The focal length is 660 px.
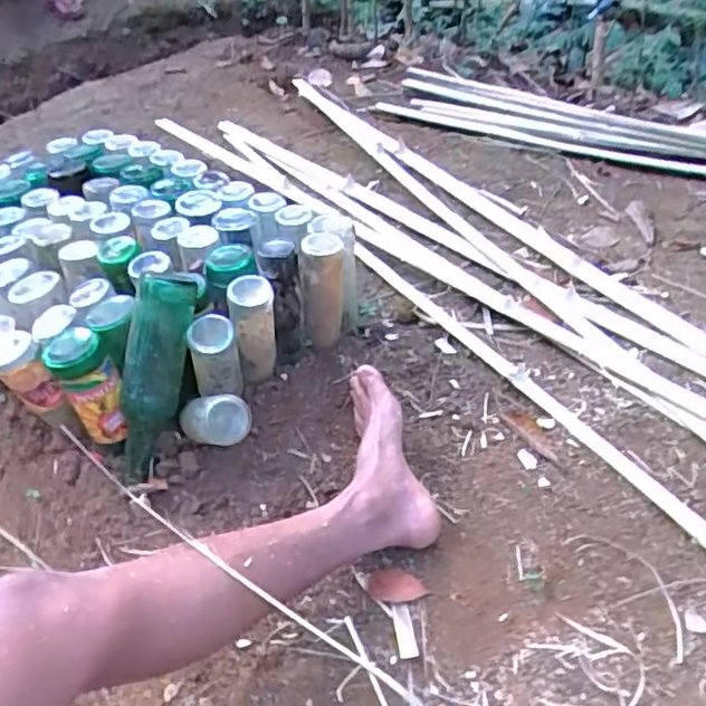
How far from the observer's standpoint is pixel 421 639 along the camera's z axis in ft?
2.373

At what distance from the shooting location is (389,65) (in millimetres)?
1934

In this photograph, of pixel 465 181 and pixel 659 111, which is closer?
pixel 465 181

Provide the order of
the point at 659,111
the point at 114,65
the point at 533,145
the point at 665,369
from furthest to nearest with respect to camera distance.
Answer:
the point at 114,65, the point at 659,111, the point at 533,145, the point at 665,369

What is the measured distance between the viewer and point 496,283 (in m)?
1.168

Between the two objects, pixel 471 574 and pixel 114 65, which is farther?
pixel 114 65

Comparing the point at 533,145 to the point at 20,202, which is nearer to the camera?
the point at 20,202

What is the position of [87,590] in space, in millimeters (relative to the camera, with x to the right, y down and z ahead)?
(-222, 199, 554)

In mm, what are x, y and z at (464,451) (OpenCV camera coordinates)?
(151, 134, 899)

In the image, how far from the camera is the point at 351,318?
3.538 ft

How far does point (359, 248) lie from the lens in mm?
1183

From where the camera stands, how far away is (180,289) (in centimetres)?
83.0

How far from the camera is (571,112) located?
5.278ft

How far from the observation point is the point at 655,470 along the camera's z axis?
86.9 centimetres

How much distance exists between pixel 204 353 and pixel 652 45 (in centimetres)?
207.3

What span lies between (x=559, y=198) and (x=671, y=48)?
1318 millimetres

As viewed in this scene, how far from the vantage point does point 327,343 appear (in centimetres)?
100.3

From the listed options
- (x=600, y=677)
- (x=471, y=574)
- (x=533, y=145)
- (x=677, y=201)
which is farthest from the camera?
(x=533, y=145)

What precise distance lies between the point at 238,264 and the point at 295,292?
3.46 inches

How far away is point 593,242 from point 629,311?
205 mm

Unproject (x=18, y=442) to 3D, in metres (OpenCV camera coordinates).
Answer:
(-0.481, 0.129, 0.951)

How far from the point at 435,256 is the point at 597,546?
0.602 meters

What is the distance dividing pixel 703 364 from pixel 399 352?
0.453 meters
